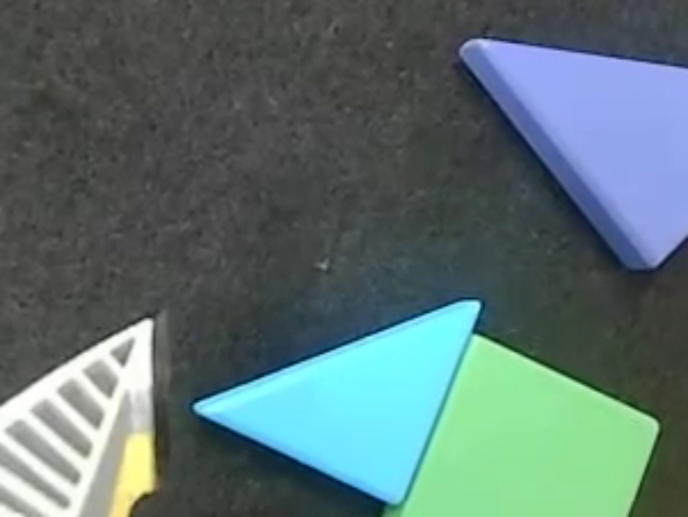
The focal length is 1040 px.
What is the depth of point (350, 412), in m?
0.153
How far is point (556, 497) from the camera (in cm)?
15.8
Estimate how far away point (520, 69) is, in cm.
16.6
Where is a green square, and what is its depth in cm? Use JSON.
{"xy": [520, 483], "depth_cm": 15.7}
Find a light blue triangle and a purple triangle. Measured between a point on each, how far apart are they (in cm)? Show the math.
Light blue triangle: pixel (348, 401), depth ~ 15.3 cm
Purple triangle: pixel (645, 129), depth ~ 16.9 cm
Difference across the image ~ 6.5 cm
Depth difference = 16.9 - 15.3 = 1.6 cm
Total distance = sqrt(difference across the image**2 + depth difference**2) = sqrt(6.5**2 + 1.6**2) = 6.7 cm
